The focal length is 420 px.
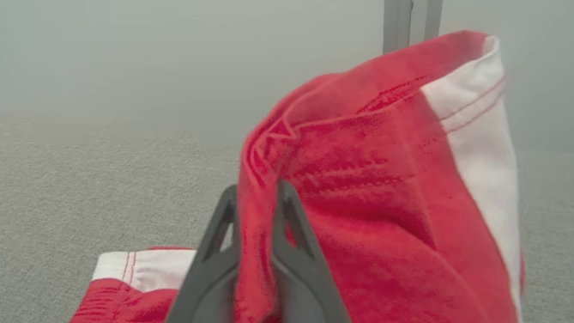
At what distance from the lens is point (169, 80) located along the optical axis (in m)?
0.75

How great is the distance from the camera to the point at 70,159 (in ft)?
1.20

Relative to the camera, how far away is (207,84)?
73.3cm

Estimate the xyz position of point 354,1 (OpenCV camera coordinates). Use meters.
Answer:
(0.091, -0.218, 0.583)

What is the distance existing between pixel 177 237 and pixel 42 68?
0.75 metres

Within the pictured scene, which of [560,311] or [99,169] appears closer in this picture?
[560,311]

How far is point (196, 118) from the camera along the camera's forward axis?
0.79 meters

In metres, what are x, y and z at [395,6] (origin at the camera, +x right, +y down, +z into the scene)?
(0.144, -0.206, 0.574)

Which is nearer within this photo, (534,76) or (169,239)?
(169,239)

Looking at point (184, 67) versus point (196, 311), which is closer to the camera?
point (196, 311)

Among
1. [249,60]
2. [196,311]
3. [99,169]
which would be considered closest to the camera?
[196,311]

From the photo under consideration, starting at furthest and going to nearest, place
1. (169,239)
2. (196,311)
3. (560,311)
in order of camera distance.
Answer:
(169,239)
(560,311)
(196,311)

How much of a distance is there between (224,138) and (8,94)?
799mm

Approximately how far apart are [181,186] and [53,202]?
0.328 feet

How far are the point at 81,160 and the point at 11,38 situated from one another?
628 mm

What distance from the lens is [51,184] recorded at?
333 millimetres

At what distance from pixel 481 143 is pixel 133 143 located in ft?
1.05

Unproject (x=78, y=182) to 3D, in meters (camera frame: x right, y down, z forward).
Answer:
(-0.170, 0.017, 0.333)

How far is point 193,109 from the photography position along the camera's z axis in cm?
77.7

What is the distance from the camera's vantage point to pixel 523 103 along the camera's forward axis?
604mm

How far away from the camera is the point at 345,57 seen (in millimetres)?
633

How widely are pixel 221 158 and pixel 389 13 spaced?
1.182ft

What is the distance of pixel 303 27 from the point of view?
0.62m
